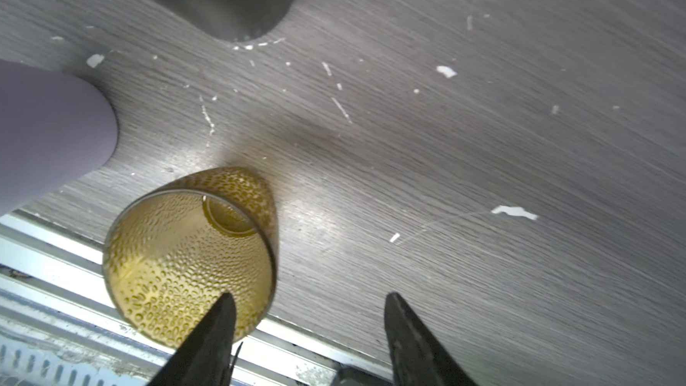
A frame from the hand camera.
**How far is the lilac tumbler at (19,132) from where the fingertips are?
1) 0.275 m
2) 0.519 m
3) 0.077 m
4) 0.145 m**
4)

